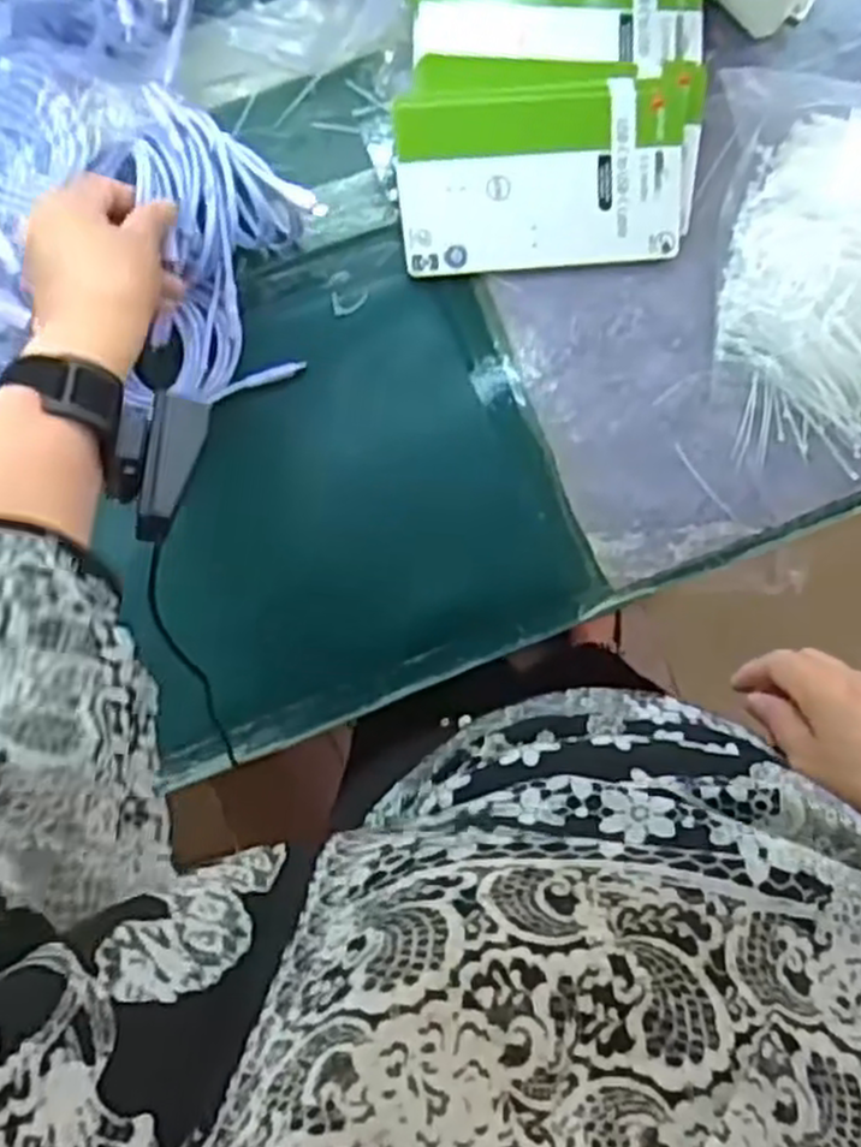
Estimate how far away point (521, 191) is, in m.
0.603
